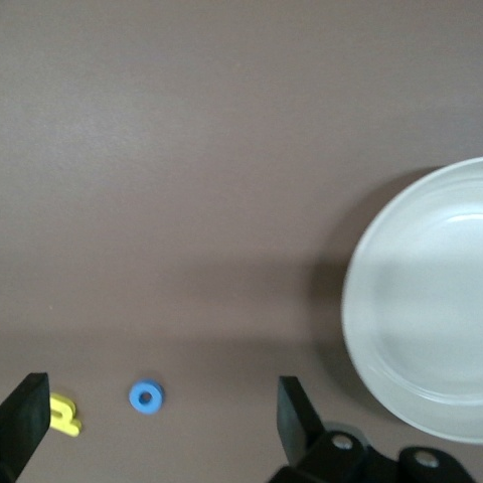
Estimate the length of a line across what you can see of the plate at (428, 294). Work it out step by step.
Actual span ≈ 18.0 cm
Edge pixels: (427, 175), (427, 431)
Span in pixels = 431 - 175 = 256 px
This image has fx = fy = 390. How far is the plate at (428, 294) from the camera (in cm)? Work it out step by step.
Depth = focal length × actual span / span in pixels = 390 × 18.0 / 256 = 27.4 cm
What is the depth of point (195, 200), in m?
0.290
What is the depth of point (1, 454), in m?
0.113
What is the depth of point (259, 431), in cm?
30.8
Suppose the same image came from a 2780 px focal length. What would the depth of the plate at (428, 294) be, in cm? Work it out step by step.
Depth = focal length × actual span / span in pixels = 2780 × 18.0 / 256 = 195.5 cm
